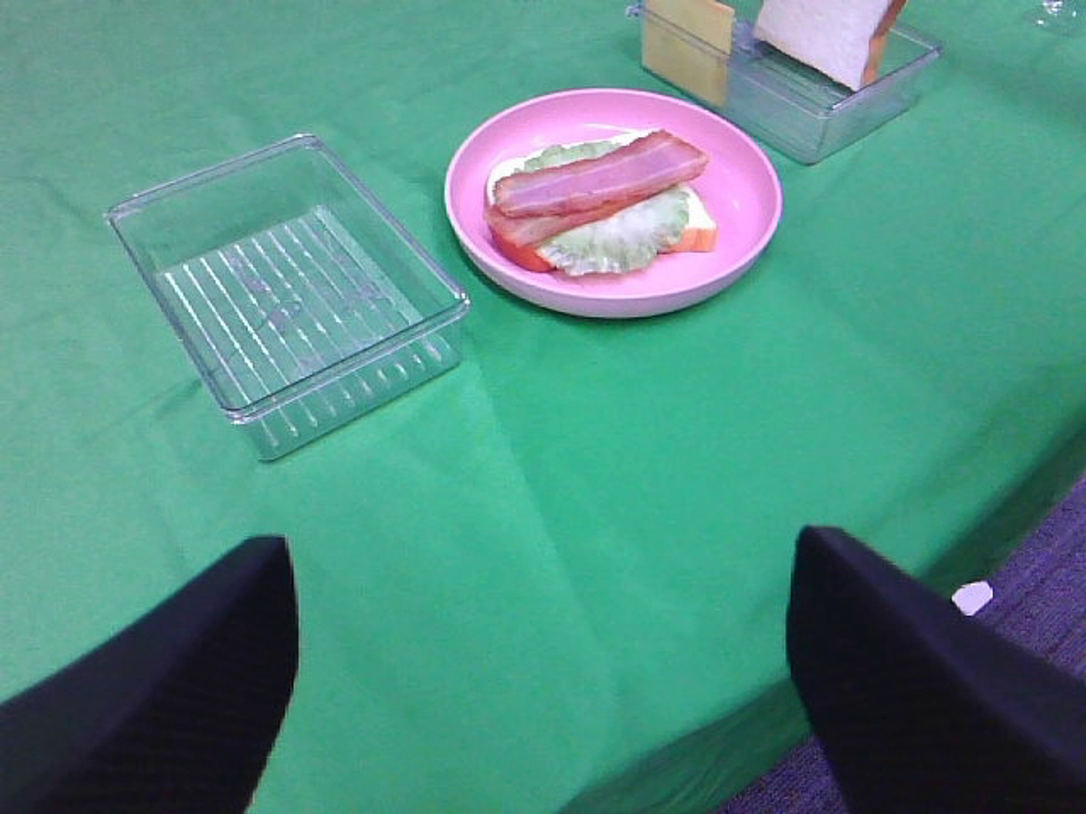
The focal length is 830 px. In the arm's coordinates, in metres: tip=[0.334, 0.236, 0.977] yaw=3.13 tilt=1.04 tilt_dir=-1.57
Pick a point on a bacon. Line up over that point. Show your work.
Bacon: pixel (616, 178)
Spot straight below the gripper: below the image
Gap right in the image ≈ 0.051 m
Gap up in the image ≈ 0.373 m
Image right, in the arm's axes = (cos(yaw), sin(yaw)) = (cos(3.13), sin(3.13)) = (-1.000, 0.012)
Image up, in the arm's axes = (-sin(yaw), cos(yaw)) = (-0.012, -1.000)
Move = gap right × image right + gap up × image up = 0.051 × (-1.000, 0.012) + 0.373 × (-0.012, -1.000) = (-0.055, -0.372) m
Target = tip + move = (0.334, 0.236) + (-0.055, -0.372) = (0.279, -0.136) m
Distance to move = √((-0.055)² + (-0.372)²) = 0.376 m
Already lined up (within 0.02 m)? 0.376 ≥ 0.02, so no
